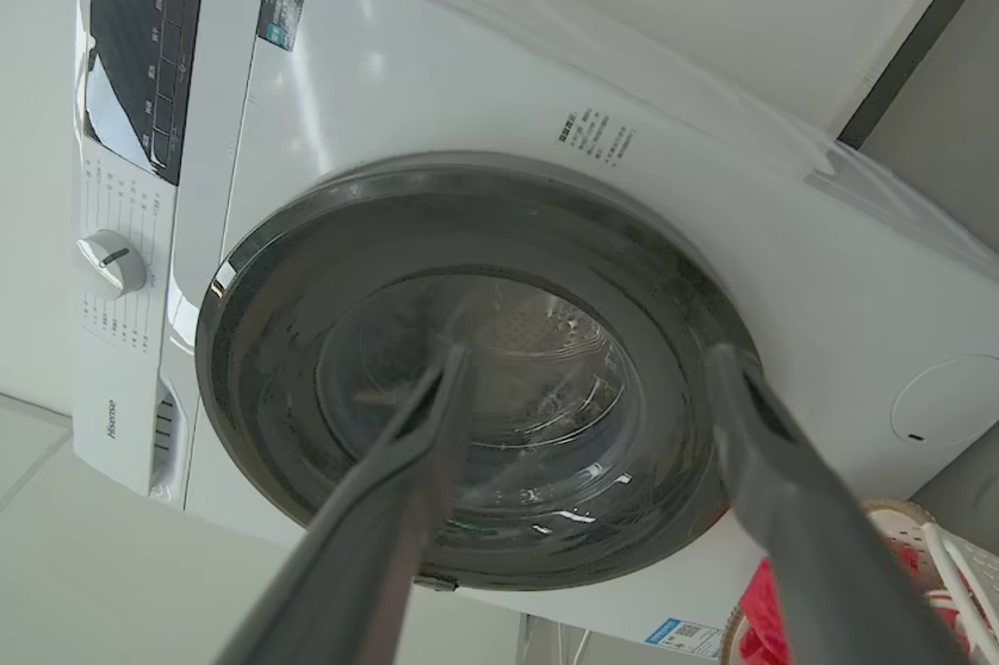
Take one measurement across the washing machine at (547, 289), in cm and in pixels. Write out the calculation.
True size ≈ 82.8 cm
Edge pixels: (75, 152), (995, 419)
Apparent size = √((995 - 75)² + (419 - 152)²) = 958 px
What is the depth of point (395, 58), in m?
0.383
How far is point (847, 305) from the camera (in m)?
0.485
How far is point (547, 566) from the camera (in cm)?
63.3
